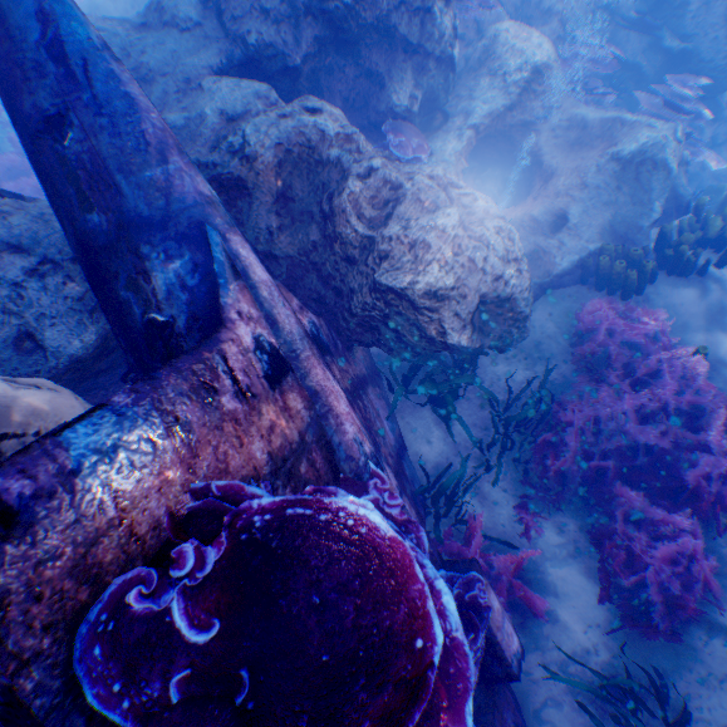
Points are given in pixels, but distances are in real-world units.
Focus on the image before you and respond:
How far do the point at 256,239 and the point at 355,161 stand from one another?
130cm

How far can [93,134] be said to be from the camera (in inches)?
127

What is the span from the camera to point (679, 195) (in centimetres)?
740

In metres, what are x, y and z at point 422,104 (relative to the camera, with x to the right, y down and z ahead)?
(0.98, -4.32, 6.85)

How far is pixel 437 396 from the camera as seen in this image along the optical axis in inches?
221

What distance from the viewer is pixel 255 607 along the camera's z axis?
1.46 metres

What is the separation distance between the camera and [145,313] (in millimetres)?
3181

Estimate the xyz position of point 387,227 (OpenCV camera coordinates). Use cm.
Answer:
(22, -128, 384)

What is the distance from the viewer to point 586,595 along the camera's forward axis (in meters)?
4.46

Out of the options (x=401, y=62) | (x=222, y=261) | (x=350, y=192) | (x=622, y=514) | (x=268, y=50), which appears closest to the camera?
(x=222, y=261)

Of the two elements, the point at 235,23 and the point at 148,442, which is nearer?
the point at 148,442

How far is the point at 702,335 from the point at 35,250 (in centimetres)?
821

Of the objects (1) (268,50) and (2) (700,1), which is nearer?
(1) (268,50)

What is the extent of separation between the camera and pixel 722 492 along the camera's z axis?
4423 mm

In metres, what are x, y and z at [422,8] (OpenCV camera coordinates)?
(0.81, -4.89, 5.68)

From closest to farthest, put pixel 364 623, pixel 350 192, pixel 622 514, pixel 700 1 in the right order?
pixel 364 623, pixel 350 192, pixel 622 514, pixel 700 1

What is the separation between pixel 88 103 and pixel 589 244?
6.59 meters

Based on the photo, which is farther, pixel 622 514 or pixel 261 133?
pixel 622 514

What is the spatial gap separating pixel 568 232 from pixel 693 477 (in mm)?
4003

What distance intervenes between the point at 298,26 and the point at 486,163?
446 centimetres

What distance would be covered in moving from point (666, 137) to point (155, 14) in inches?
323

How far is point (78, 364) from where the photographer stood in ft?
12.8

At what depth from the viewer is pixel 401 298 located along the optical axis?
3.75m
